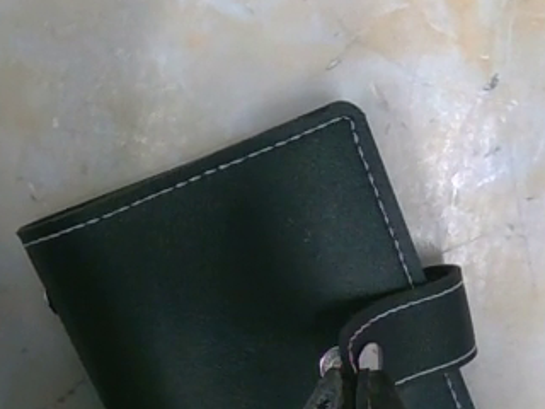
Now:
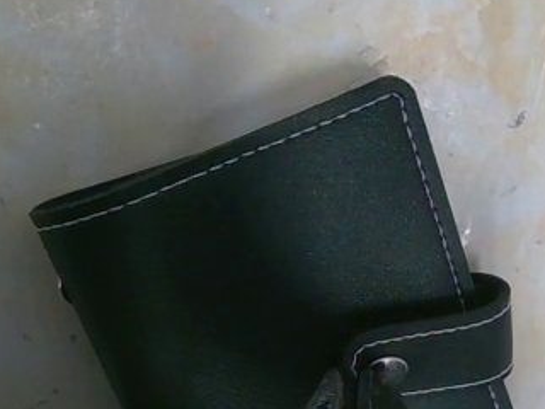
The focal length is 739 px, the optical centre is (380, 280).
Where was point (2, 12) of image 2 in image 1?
[22, 31]
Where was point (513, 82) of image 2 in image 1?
[482, 48]
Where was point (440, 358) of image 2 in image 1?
moved
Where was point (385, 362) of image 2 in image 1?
moved
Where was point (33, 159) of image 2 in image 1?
[57, 157]
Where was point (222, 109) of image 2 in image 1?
[217, 98]
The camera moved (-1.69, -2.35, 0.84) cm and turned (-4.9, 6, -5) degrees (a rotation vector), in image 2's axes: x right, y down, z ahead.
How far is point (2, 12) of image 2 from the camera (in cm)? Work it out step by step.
Same point in image 1: (22, 31)
Lens distortion: small
Without the rotation = (22, 31) rotated by (4.9, -6, 5) degrees = (-66, -96)
Shift in y = -96 - 12 = -108 px
Pixels from centre = -96 - 280 = -376 px
Depth = (focal length × move down - pixels from centre × move ahead) / shift = (739 × (-2.35) - (-376) × 0.84) / (-108) = (-1736.65 - (-315.84)) / (-108) = -1420.81 / (-108) = 13.2 cm
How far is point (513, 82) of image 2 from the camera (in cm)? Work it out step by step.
Same point in image 1: (482, 48)
Lens distortion: small
Without the rotation = (482, 48) rotated by (4.9, -6, 5) degrees = (429, -14)
Shift in y = -14 - 82 = -96 px
Pixels from centre = -14 - 280 = -294 px
Depth = (focal length × move down - pixels from centre × move ahead) / shift = (739 × (-2.35) - (-294) × 0.84) / (-96) = (-1736.65 - (-246.96)) / (-96) = -1489.69 / (-96) = 15.5 cm
